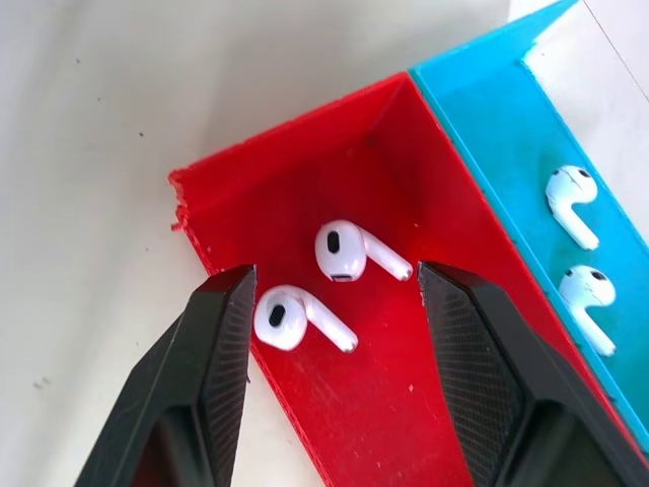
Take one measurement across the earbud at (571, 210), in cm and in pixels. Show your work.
True size ≈ 2.9 cm
Edges: (570, 165), (573, 238)
Size in the image = √((573 - 570)² + (238 - 165)²) = 73 px
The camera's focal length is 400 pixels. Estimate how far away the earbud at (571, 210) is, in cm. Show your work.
Distance = focal length × true size / size in the image = 400 × 2.9 / 73 = 15.9 cm
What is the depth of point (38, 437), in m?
0.114
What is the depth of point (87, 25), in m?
0.142
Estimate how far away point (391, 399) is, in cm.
13.2
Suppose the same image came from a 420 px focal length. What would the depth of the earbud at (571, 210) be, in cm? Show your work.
Distance = focal length × true size / size in the image = 420 × 2.9 / 73 = 16.7 cm
